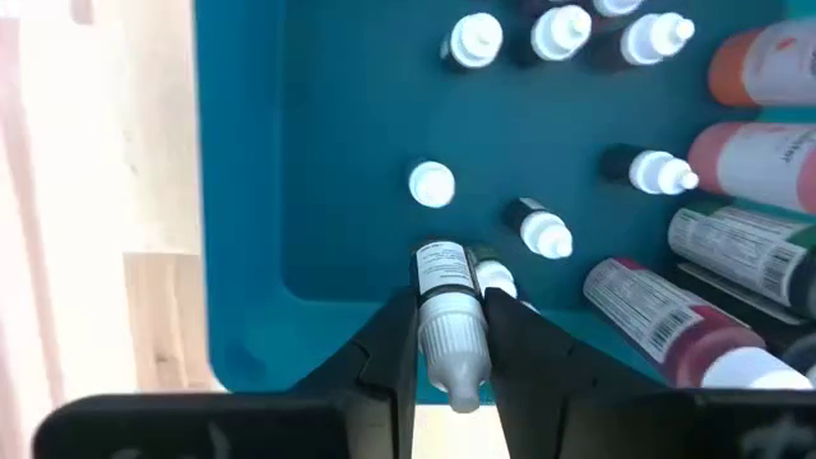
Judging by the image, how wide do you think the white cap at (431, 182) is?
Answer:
0.018 m
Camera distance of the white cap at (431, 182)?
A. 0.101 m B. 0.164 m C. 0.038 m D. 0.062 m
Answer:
B. 0.164 m
